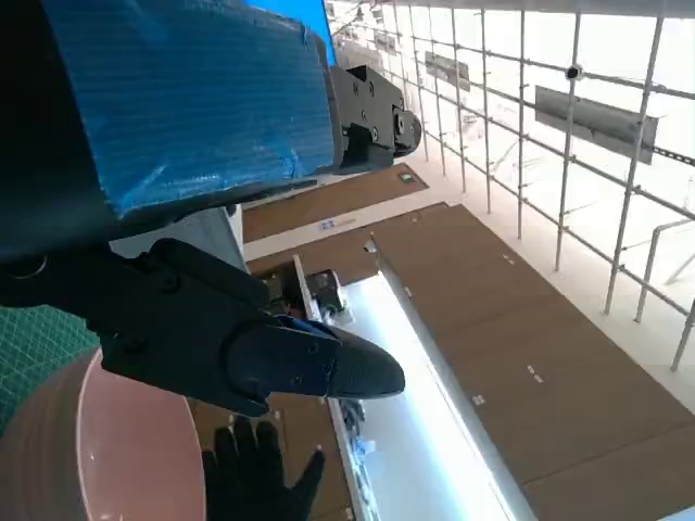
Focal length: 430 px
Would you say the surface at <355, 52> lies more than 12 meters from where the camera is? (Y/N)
N.

